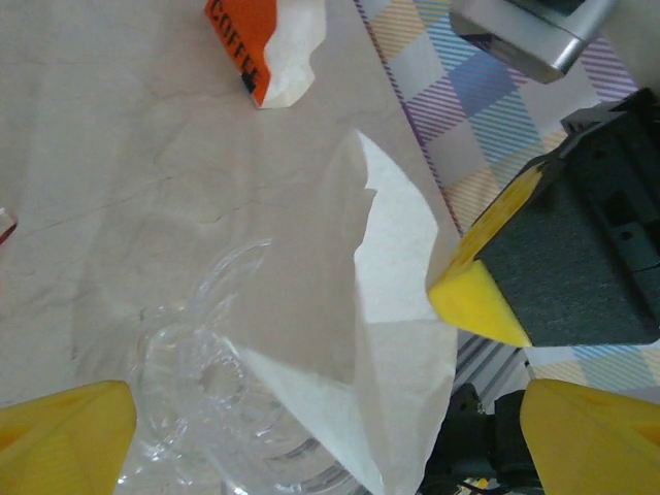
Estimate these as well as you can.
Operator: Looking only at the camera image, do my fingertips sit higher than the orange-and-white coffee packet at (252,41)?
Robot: No.
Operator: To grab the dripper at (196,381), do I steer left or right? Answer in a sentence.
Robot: To bring the tool in line with the dripper at (196,381), nudge it left.
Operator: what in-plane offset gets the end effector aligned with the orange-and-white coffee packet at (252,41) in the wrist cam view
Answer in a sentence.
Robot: To line the gripper up with the orange-and-white coffee packet at (252,41), it should move 73 millimeters left and 82 millimeters up.
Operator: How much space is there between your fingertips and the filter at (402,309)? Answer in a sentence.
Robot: The filter at (402,309) is located 73 millimeters from the end effector's fingertips.
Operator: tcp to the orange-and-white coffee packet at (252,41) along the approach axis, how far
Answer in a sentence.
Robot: Moving straight along its axis, the tool tip reaches the level of the orange-and-white coffee packet at (252,41) after 394 millimeters.
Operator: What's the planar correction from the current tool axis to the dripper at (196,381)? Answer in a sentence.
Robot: The alignment correction needed for the dripper at (196,381) in gripper coordinates is 95 millimeters left and 148 millimeters down.
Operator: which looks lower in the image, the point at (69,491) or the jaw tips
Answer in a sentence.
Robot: The point at (69,491) is lower in the image.
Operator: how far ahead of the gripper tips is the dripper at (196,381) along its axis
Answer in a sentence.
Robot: The forward offset of the dripper at (196,381) from the gripper's fingertips along the gripper's pointing direction is 159 millimeters.
